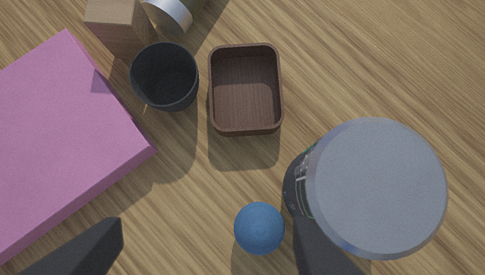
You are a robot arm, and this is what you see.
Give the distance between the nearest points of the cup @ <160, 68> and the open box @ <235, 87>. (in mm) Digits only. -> 8
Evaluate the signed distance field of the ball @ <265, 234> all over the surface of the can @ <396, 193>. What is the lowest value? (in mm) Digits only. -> 8
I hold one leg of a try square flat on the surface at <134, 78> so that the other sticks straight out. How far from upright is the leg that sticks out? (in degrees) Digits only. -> 86
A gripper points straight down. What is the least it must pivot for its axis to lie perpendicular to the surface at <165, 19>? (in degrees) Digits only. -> 90
